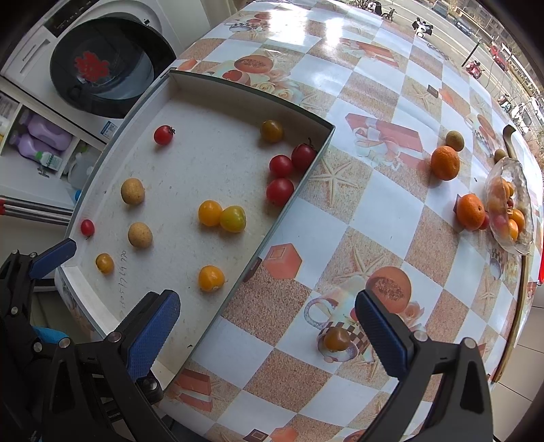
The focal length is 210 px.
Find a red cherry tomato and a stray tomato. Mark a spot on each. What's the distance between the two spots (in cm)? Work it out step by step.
Red cherry tomato: at (280, 189), depth: about 16.2 cm
Stray tomato: at (303, 155), depth: about 16.4 cm
Gap in the image plane: about 3.6 cm
Depth gap = 16.4 - 16.2 = 0.2 cm
Straight-line distance = sqrt(gap in the image plane^2 + depth gap^2) = sqrt(3.6^2 + 0.2^2) = 3.6 cm
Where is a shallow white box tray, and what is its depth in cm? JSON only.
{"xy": [216, 157], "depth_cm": 19.0}
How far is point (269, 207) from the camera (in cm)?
18.0
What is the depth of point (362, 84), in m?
0.19
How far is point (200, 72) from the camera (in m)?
0.21
